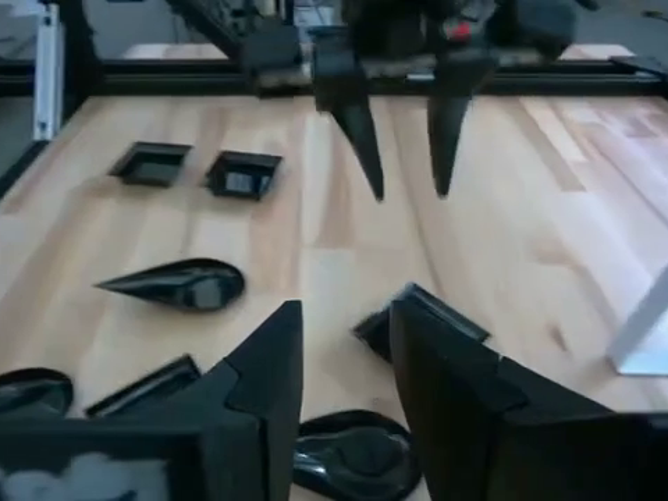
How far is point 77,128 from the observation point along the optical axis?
49.2cm

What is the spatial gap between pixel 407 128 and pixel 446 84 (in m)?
0.25

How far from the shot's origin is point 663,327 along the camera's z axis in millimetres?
312

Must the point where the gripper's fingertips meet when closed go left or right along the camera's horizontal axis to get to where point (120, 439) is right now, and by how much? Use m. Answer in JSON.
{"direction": "left", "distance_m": 0.022}

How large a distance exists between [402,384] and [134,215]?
1.146ft

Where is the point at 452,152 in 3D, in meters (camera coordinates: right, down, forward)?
(0.068, -0.057, 0.265)

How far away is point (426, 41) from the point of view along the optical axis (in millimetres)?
259

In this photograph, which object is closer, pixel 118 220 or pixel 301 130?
pixel 118 220

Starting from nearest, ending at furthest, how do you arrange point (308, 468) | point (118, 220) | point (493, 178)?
1. point (308, 468)
2. point (118, 220)
3. point (493, 178)

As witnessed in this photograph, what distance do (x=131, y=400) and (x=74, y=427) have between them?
0.797ft

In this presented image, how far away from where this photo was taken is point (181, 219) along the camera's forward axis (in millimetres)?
382

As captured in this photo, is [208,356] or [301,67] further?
[208,356]

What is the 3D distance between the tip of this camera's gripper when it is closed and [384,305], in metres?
0.21

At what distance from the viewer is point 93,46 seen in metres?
0.53

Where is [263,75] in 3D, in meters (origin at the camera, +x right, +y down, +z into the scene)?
(-0.040, -0.098, 0.251)

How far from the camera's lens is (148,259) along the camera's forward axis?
1.134 ft

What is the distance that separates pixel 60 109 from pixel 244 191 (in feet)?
0.87

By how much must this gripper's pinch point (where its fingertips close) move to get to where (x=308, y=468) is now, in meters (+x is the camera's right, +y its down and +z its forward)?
(-0.018, 0.088, 0.111)

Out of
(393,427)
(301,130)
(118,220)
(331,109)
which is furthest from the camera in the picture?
(301,130)

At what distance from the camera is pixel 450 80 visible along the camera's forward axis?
0.26 metres

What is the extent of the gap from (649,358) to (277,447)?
306mm

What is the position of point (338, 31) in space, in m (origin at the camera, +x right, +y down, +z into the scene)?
(0.003, -0.128, 0.264)

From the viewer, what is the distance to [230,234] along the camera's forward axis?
0.37m

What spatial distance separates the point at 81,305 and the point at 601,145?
51.6 cm

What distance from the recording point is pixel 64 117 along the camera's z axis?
19.86 inches

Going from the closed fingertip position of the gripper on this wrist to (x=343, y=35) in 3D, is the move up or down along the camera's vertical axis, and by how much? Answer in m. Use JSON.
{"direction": "up", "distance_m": 0.142}

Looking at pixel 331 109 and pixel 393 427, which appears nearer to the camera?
pixel 393 427
